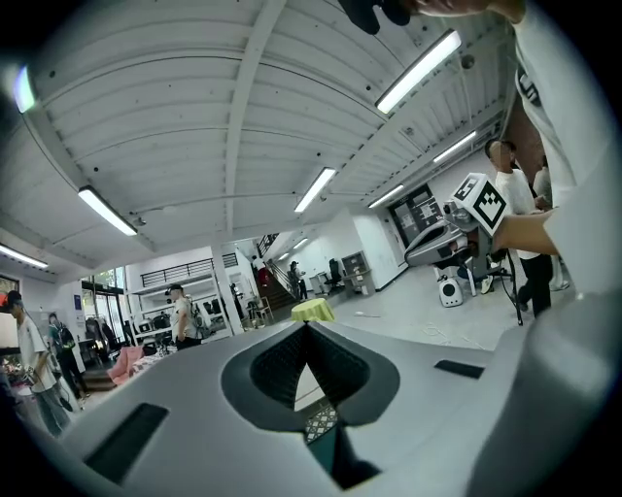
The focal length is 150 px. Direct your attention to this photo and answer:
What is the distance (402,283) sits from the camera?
3.502 m

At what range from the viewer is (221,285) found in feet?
9.562

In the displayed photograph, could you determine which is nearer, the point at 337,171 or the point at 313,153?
the point at 313,153

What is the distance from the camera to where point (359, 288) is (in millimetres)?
4212

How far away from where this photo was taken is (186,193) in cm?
168.0

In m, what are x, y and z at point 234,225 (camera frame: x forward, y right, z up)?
(3.221, -1.713, 0.561)

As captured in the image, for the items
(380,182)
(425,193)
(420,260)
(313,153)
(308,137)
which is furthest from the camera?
(425,193)

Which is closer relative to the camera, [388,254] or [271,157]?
[271,157]

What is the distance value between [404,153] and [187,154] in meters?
3.772

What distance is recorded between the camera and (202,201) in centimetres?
178.3

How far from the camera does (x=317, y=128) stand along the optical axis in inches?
59.55

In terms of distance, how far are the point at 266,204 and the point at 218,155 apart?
1512mm

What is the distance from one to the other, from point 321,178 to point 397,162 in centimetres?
228.8

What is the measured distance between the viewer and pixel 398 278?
418.4 cm

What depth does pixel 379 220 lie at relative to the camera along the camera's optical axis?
4.791 m

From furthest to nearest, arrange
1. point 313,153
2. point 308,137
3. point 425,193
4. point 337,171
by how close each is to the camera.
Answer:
point 425,193 → point 337,171 → point 313,153 → point 308,137

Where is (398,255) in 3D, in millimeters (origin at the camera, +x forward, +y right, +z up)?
(4776, 3278, -227)

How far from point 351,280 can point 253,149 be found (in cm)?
411.9

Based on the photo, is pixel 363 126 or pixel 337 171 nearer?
pixel 363 126

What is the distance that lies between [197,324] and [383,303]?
3.427 metres

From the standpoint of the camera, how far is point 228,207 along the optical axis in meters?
2.221

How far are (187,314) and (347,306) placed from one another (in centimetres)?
343.3

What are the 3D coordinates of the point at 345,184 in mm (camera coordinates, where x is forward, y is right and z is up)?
(3182, 876, 1501)
